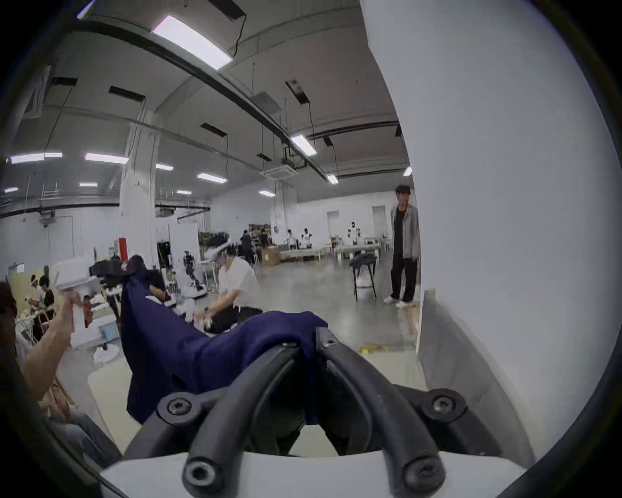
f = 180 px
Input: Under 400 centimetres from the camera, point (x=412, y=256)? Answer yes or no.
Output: Yes.
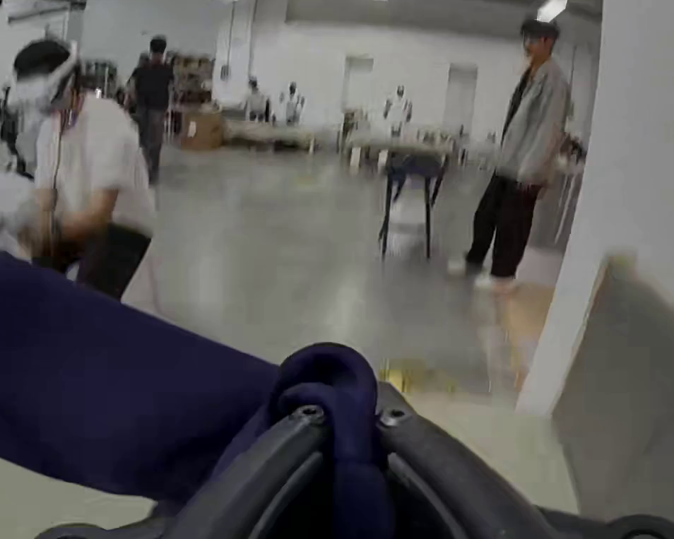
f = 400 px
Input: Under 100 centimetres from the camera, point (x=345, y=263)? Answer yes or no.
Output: No.
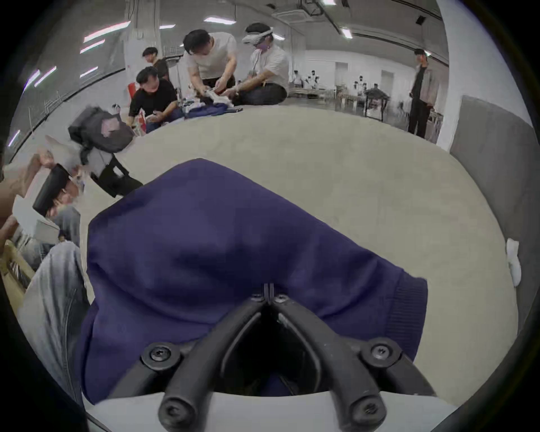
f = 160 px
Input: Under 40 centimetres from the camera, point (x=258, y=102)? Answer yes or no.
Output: No.
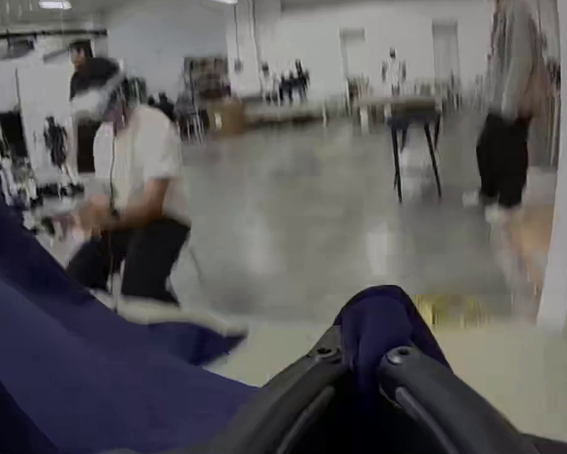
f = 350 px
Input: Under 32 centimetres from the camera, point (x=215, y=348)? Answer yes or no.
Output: No.
